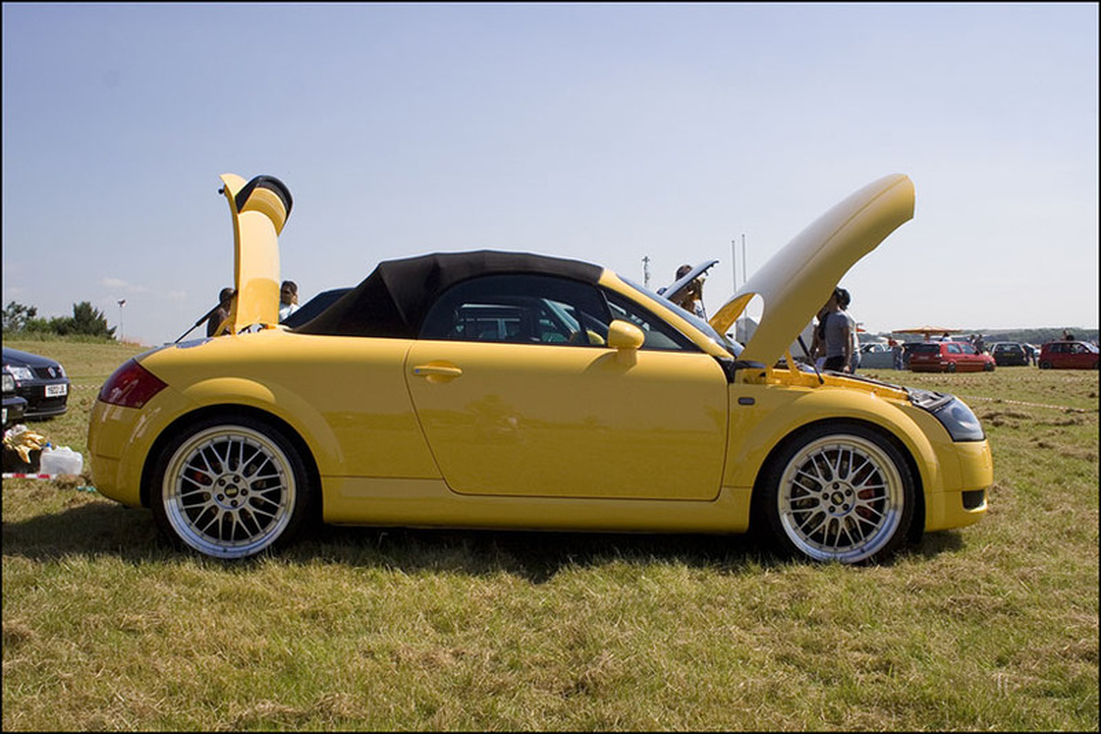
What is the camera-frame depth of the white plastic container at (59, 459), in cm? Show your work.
Opposite edges: (39, 461), (83, 461)
Real size across the view ~ 24.9 cm
Size in the image = 83 - 39 = 44 px
Focal length ~ 840 px
Distance = focal length * real size / size in the image = 840 * 24.9 / 44 = 475.4 cm
